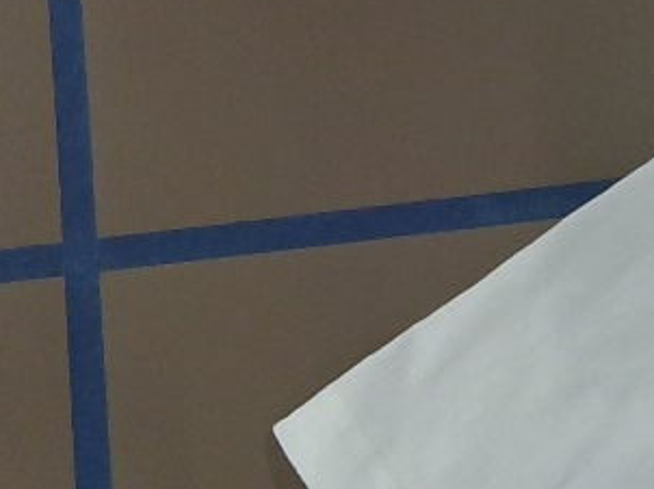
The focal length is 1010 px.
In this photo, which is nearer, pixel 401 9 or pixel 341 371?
pixel 341 371

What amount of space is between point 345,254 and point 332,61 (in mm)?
58

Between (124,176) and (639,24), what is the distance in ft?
0.515

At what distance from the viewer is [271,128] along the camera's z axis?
0.958 feet

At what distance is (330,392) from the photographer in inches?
10.79

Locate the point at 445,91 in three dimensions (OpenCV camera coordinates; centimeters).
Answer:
(3.4, -4.5, 29.1)

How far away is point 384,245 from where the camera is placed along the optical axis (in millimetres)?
283

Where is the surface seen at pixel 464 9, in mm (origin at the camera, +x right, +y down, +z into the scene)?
(41, -70, 296)

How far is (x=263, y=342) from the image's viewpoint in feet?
0.918

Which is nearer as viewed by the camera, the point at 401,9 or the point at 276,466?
the point at 276,466

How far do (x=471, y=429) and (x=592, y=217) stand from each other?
0.224ft

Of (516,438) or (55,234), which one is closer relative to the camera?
(516,438)

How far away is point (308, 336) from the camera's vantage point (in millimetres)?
279

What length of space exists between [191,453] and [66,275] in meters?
0.061

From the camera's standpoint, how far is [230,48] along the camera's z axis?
0.298m

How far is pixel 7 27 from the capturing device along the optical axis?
303 millimetres

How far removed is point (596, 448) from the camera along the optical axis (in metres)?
0.267

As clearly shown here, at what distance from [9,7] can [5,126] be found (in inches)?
1.47

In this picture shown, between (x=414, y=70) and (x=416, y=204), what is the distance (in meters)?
0.041

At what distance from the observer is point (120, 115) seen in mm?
296

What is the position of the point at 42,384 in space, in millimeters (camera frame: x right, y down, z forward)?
(-78, 38, 281)
